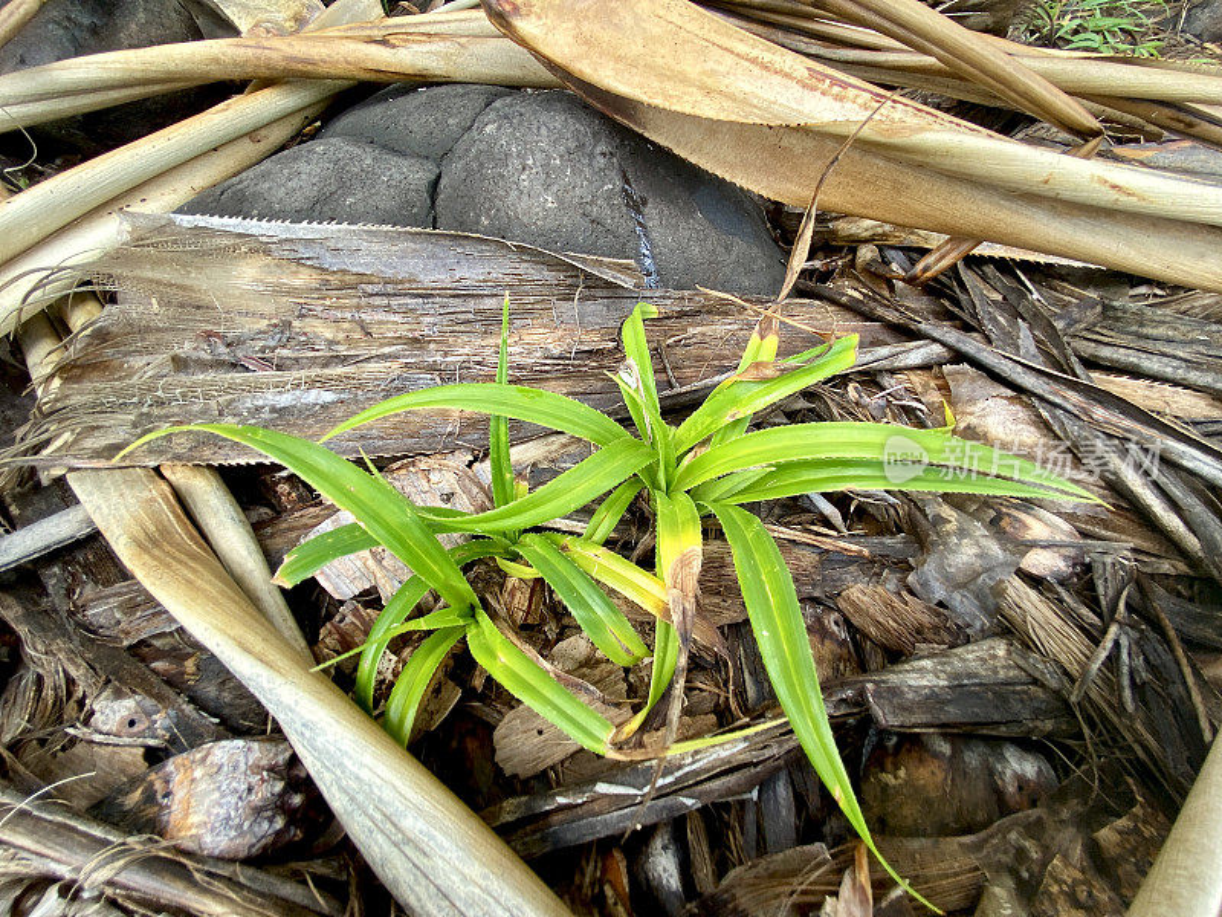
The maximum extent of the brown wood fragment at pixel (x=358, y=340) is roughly 48 cm.
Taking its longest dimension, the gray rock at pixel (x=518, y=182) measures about 37 cm.
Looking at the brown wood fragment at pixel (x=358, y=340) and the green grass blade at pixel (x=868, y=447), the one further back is the brown wood fragment.
